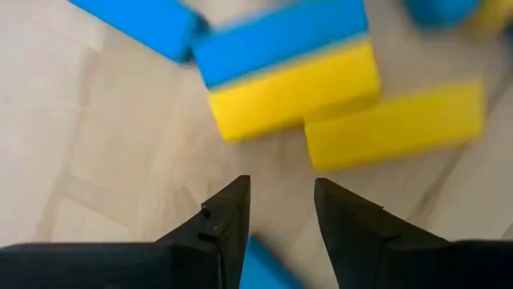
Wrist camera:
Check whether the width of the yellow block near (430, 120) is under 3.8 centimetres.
Yes.
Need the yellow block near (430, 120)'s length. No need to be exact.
~8 centimetres.
